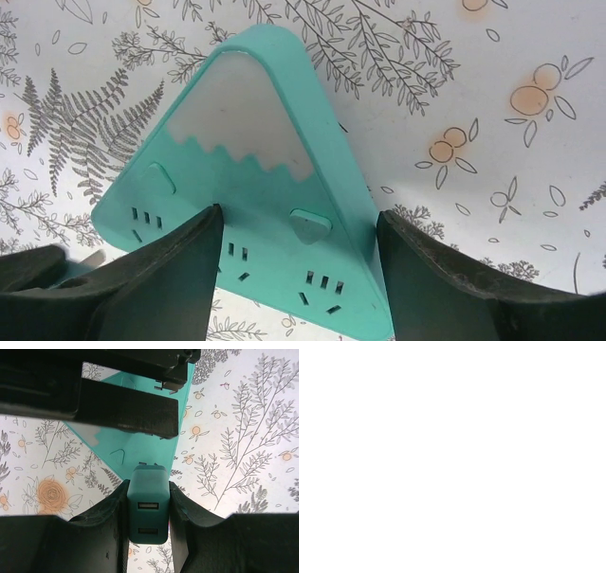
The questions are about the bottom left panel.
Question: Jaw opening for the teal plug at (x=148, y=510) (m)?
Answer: About 0.024 meters.

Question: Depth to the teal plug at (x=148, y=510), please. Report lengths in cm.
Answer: 11.0 centimeters or so.

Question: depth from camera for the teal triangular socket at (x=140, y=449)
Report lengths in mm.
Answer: I'd estimate 175 millimeters.

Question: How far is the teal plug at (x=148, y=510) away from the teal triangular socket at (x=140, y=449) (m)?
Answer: approx 0.077 meters

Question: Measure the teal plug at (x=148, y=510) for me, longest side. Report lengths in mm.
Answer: I'd say 54 millimeters.

